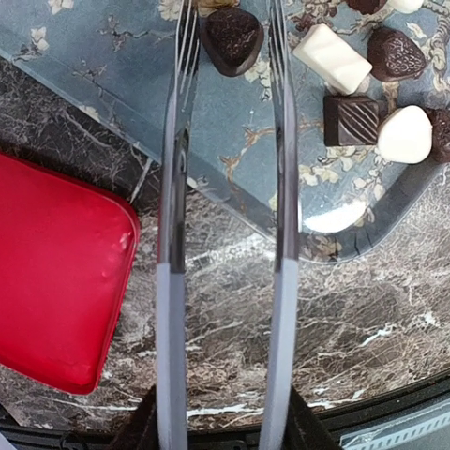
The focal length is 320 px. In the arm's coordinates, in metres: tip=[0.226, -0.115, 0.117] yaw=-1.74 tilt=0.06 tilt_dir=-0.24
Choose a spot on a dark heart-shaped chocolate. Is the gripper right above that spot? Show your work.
Dark heart-shaped chocolate: at (232, 33)
Going straight down, the gripper lands at: (218, 255)
Offset right in the image ≈ 0.008 m
Offset up in the image ≈ 0.120 m
Image right, in the arm's axes = (cos(yaw), sin(yaw)) = (cos(-1.74), sin(-1.74)) = (-0.168, -0.986)
Image up, in the arm's axes = (-sin(yaw), cos(yaw)) = (0.986, -0.168)
Move = offset right × image right + offset up × image up = 0.008 × (-0.168, -0.986) + 0.120 × (0.986, -0.168) = (0.117, -0.028) m
Goal = tip + move = (0.226, -0.115) + (0.117, -0.028) = (0.343, -0.143) m
Distance to move = √(0.117² + (-0.028)²) = 0.120 m
Lined up (within 0.02 m)? 0.120 ≥ 0.02, so no
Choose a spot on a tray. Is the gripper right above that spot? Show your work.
Tray: at (102, 52)
Going straight down, the gripper lands at: (218, 255)
Offset right in the image ≈ -0.058 m
Offset up in the image ≈ 0.119 m
Image right, in the arm's axes = (cos(yaw), sin(yaw)) = (cos(-1.74), sin(-1.74)) = (-0.168, -0.986)
Image up, in the arm's axes = (-sin(yaw), cos(yaw)) = (0.986, -0.168)
Move = offset right × image right + offset up × image up = -0.058 × (-0.168, -0.986) + 0.119 × (0.986, -0.168) = (0.127, 0.037) m
Goal = tip + move = (0.226, -0.115) + (0.127, 0.037) = (0.353, -0.078) m
Distance to move = √(0.127² + 0.037²) = 0.132 m
Lined up (within 0.02 m)? 0.132 ≥ 0.02, so no
